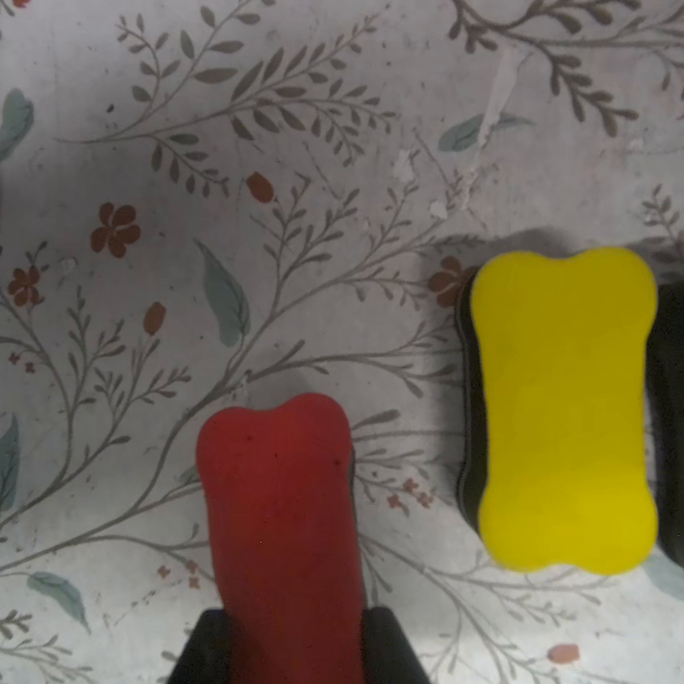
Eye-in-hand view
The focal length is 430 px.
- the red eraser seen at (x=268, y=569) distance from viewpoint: 0.09 metres.
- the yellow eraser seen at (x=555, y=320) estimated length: 0.07 metres.
